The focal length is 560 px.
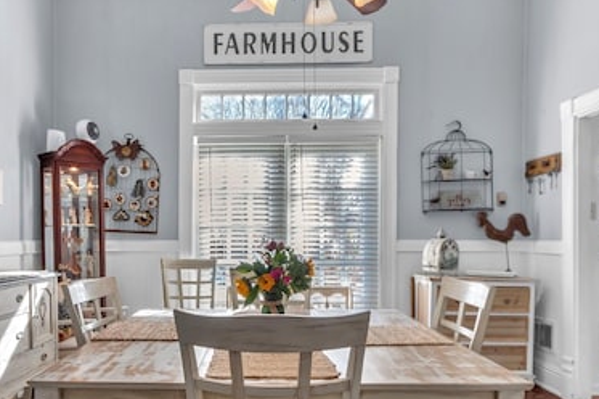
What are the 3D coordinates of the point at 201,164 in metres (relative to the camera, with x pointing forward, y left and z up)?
(4.56, 0.82, 0.29)

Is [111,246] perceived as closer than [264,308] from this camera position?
No

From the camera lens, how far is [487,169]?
4.63 m

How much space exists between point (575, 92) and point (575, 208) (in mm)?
789

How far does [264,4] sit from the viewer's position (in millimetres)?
2490

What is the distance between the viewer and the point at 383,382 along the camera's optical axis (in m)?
1.59

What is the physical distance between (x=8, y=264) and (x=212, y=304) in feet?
4.64

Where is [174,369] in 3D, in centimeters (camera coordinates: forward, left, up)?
(169, 39, -52)

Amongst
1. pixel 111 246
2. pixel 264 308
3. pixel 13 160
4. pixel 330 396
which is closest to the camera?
pixel 330 396

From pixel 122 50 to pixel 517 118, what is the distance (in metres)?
3.29

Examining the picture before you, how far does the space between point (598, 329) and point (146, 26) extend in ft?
13.3

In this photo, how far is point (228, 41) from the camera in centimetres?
450

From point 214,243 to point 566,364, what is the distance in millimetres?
2686

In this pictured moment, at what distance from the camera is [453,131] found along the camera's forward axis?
463cm

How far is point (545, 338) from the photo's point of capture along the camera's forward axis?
4.27 metres

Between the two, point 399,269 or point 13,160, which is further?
point 399,269

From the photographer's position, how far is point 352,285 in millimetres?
4620

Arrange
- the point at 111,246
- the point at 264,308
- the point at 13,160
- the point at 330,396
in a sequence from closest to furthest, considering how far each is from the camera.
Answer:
the point at 330,396
the point at 264,308
the point at 13,160
the point at 111,246

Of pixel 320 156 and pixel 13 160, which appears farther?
pixel 320 156

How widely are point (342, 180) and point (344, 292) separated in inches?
65.5

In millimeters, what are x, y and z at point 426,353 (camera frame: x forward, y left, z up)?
(1968, -428, -523)

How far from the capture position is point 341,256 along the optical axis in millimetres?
4636

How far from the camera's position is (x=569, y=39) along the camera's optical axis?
404cm
